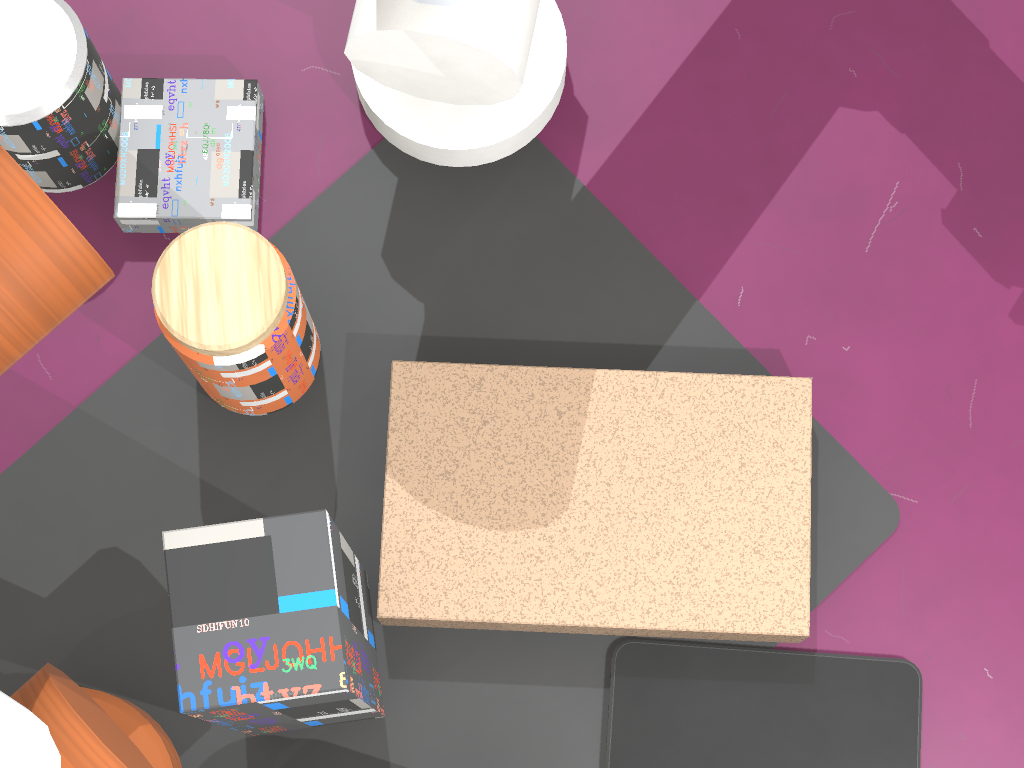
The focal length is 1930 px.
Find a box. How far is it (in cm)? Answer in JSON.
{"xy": [597, 502], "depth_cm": 95.3}
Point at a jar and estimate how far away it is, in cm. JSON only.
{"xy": [236, 317], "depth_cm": 87.3}
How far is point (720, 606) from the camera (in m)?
0.94
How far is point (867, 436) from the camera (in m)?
1.00
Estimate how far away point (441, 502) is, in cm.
95.4
